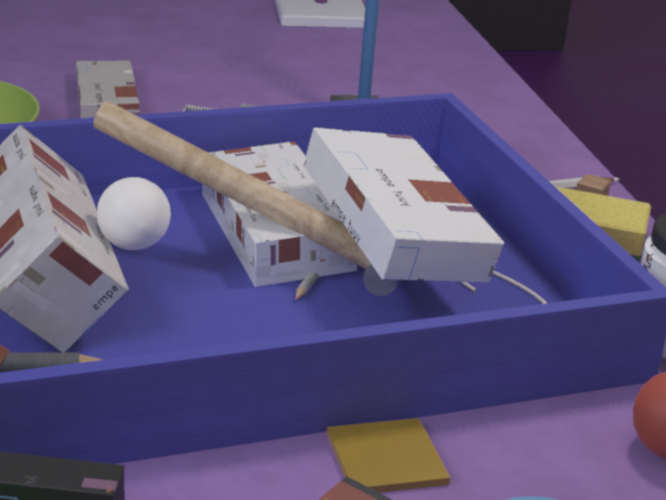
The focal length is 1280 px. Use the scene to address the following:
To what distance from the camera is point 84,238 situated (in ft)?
3.113

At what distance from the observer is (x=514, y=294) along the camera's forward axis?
1.070m

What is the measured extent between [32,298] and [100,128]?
0.666 ft

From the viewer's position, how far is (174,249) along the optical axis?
1.097 metres

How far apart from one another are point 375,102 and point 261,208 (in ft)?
0.780

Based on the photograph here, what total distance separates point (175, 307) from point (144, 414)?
19.4 cm

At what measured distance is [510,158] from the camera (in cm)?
113.7

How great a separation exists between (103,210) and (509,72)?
70.8cm

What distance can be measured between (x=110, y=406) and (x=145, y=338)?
0.511 feet

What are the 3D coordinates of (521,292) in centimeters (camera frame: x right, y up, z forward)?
(15.8, -3.5, 107.4)

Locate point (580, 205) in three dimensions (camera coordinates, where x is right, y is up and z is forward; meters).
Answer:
(0.223, 0.040, 1.162)

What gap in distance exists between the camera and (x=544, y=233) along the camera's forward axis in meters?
1.092

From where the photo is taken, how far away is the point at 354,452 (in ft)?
2.823

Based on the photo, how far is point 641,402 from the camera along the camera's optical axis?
2.873ft

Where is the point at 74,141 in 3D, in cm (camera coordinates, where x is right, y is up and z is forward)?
(-23.1, 9.7, 114.5)

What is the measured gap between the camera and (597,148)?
289.9 centimetres

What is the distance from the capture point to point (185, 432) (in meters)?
0.849

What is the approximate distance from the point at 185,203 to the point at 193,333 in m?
0.221
